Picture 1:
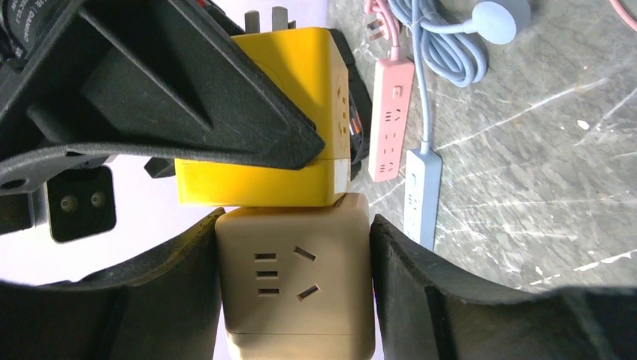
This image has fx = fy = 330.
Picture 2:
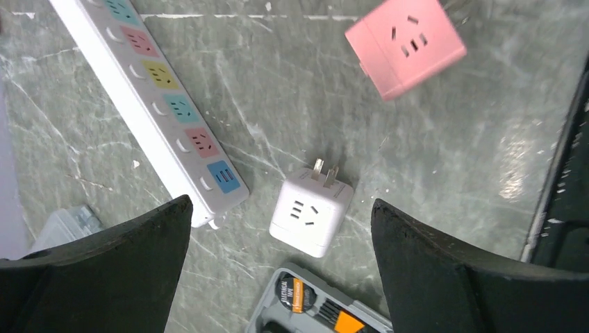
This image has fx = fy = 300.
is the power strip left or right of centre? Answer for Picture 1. right
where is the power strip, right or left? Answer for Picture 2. left
